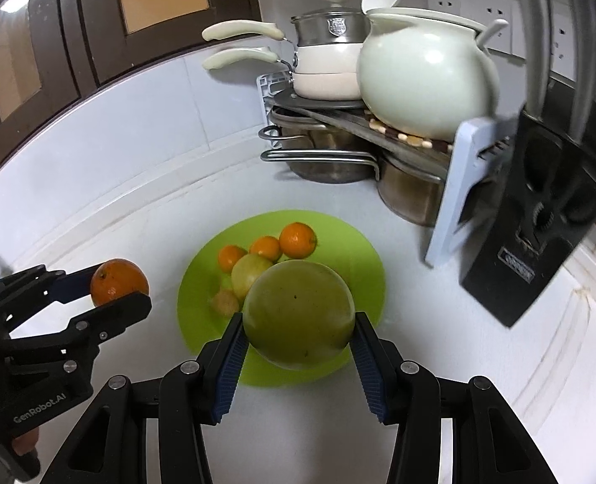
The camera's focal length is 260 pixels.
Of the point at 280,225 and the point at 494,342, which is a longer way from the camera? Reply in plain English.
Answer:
I'd go with the point at 280,225.
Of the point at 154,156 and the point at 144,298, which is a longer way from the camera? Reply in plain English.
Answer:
I'd go with the point at 154,156.
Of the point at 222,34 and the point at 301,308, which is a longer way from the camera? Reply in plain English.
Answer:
I'd go with the point at 222,34.
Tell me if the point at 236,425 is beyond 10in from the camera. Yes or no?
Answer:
No
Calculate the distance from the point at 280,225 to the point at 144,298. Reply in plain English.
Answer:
Looks like 8.5in.
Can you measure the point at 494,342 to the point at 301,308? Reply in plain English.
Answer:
It comes to 9.2in.
